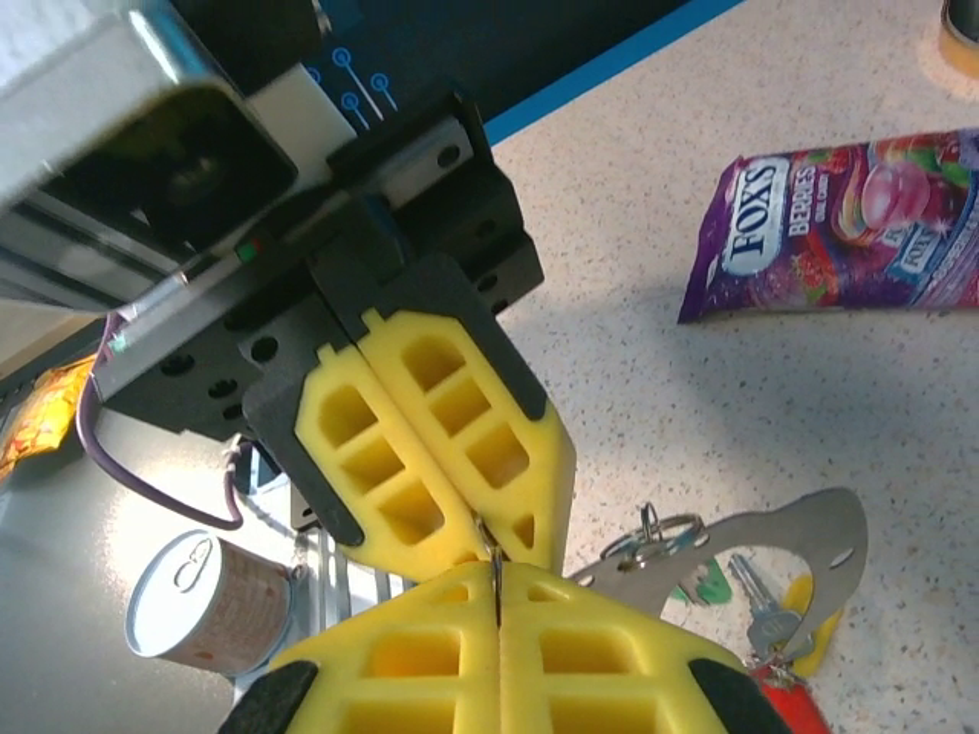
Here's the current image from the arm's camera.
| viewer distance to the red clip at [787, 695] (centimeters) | 24.5 |
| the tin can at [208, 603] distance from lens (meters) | 0.332 |
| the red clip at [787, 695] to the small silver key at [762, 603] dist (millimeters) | 37 |
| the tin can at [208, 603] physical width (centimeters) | 9.5 |
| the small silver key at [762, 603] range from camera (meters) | 0.267 |
